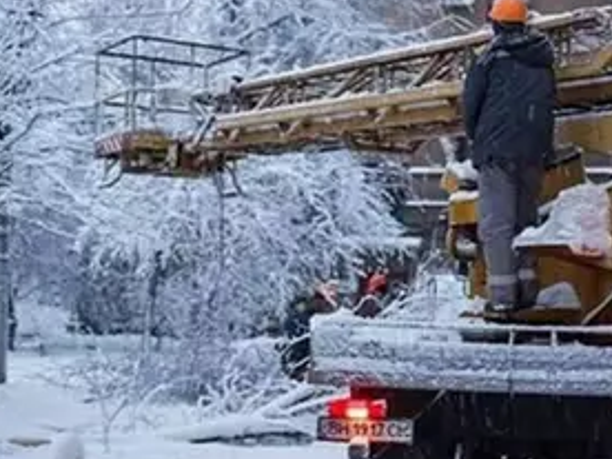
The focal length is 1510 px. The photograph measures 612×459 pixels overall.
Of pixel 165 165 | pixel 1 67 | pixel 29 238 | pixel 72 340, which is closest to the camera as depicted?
pixel 165 165

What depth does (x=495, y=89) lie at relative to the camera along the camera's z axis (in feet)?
26.9

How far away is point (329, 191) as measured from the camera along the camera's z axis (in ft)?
63.7

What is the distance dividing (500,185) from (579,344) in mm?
1099

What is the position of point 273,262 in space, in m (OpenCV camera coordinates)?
(-0.40, 0.42, 18.98)

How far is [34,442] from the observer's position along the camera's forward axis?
1428cm

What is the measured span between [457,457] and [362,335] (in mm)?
791

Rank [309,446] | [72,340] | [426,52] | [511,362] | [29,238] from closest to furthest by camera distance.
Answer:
1. [511,362]
2. [426,52]
3. [309,446]
4. [29,238]
5. [72,340]

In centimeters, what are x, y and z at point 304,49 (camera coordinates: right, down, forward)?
(-1, -241, 2025)

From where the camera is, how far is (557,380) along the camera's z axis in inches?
281

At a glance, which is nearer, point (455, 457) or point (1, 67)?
point (455, 457)

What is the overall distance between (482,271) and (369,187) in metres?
11.1

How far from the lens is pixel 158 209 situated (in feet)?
59.3

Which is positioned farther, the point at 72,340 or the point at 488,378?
the point at 72,340

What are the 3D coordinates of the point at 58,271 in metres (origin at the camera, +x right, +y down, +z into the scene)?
(-4.33, 0.74, 26.76)

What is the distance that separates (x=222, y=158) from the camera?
11191 millimetres

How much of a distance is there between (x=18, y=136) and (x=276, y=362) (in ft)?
12.6

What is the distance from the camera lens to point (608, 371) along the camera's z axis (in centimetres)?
707

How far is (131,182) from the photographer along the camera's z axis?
59.5 ft

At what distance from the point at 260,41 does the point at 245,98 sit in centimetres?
871

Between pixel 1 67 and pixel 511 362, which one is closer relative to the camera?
pixel 511 362

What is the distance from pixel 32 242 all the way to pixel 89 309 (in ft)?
14.7

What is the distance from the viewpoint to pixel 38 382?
20503mm
